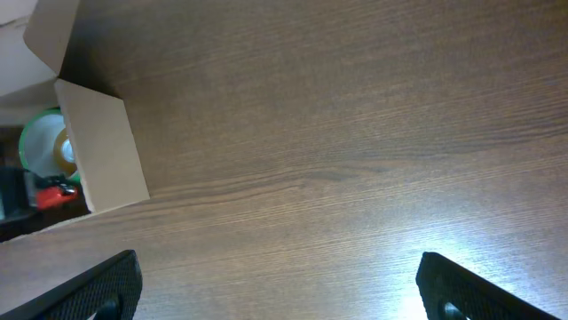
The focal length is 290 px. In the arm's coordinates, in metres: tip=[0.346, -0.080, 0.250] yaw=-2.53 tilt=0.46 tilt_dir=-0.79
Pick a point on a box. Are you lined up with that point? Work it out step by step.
Box: pixel (34, 36)
Where the gripper would land: (299, 192)
Gap right in the image: about -0.252 m
Gap up in the image: about 0.153 m
Image right, in the arm's axes = (cos(yaw), sin(yaw)) = (cos(-2.53), sin(-2.53)) = (-0.819, -0.574)
Image up, in the arm's axes = (-sin(yaw), cos(yaw)) = (0.574, -0.819)
Move = gap right * image right + gap up * image up = -0.252 * (-0.819, -0.574) + 0.153 * (0.574, -0.819) = (0.294, 0.019) m
Target = tip + move = (0.346, -0.080) + (0.294, 0.019) = (0.640, -0.061) m
Length of the move = sqrt(0.294^2 + 0.019^2) = 0.295 m
Lined up (within 0.02 m)? 0.295 >= 0.02, so no
